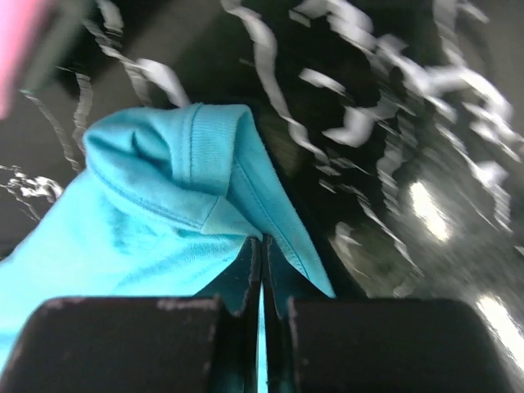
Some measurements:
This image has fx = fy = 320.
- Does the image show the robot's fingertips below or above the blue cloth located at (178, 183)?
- Below.
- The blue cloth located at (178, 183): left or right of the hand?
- Left.
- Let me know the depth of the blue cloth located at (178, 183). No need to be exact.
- Approx. 5 inches.
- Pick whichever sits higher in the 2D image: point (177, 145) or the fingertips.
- Point (177, 145).
